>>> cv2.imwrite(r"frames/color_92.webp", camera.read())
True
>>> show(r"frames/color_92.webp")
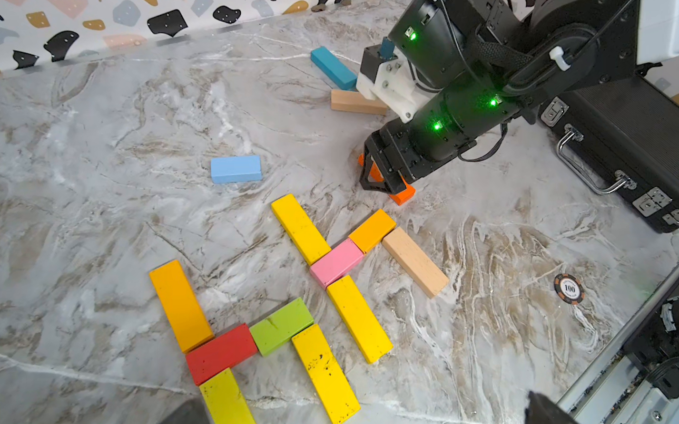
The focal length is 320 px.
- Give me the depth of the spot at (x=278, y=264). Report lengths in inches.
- About 14.9 in.
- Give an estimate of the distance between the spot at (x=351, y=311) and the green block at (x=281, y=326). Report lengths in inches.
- About 2.9 in.
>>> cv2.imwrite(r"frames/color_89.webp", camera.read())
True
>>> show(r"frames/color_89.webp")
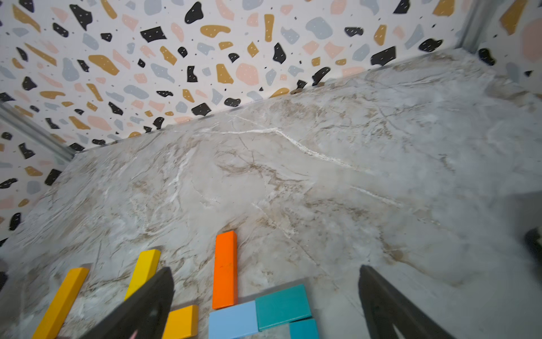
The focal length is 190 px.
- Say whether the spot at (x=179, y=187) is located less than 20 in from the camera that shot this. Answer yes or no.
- Yes.
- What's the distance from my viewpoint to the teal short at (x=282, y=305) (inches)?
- About 8.5 in.
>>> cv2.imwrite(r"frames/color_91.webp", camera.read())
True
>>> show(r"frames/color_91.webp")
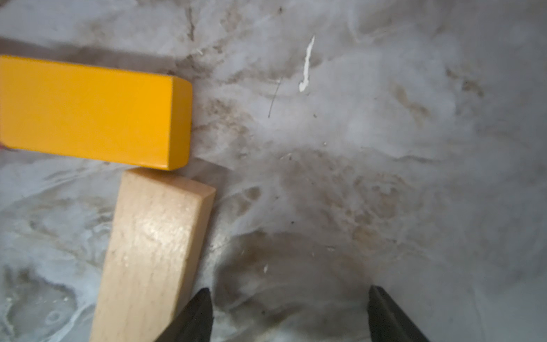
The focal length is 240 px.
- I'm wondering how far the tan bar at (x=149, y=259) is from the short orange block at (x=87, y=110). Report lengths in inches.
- About 2.0 in.
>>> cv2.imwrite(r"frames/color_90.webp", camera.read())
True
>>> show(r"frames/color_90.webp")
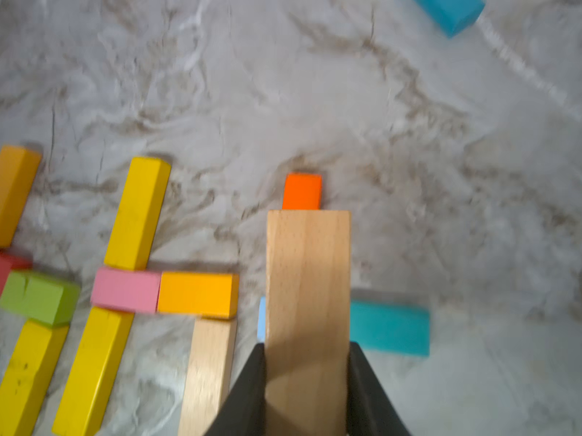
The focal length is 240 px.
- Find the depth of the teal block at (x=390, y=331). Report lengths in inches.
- About 6.5 in.
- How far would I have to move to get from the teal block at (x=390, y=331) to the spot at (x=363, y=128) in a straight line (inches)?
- About 5.9 in.
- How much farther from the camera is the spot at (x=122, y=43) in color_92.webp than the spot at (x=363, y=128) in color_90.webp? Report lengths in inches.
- 13.3 in.
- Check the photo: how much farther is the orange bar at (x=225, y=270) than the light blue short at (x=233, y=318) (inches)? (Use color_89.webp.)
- About 1.4 in.
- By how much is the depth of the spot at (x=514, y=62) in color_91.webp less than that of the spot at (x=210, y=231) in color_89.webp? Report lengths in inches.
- 9.4 in.
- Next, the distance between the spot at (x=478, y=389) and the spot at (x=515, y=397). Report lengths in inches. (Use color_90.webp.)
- About 0.9 in.
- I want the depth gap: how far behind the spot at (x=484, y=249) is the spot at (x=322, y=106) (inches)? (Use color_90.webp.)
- About 1.7 in.
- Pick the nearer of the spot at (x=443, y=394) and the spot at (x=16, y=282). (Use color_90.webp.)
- The spot at (x=443, y=394).
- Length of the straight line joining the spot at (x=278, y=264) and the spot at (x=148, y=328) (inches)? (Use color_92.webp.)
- About 5.4 in.
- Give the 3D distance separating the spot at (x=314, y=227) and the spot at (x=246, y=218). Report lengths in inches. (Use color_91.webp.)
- About 1.1 in.
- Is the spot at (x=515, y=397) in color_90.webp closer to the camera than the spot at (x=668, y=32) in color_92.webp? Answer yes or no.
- Yes.
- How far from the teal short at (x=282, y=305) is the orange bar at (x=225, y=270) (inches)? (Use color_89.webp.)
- About 3.4 in.
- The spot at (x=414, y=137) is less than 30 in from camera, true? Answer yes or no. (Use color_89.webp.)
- Yes.
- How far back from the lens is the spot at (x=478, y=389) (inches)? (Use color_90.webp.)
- About 6.3 in.
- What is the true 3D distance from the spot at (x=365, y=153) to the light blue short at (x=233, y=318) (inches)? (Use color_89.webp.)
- About 11.5 in.
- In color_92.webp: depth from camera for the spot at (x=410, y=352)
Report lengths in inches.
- About 13.4 in.
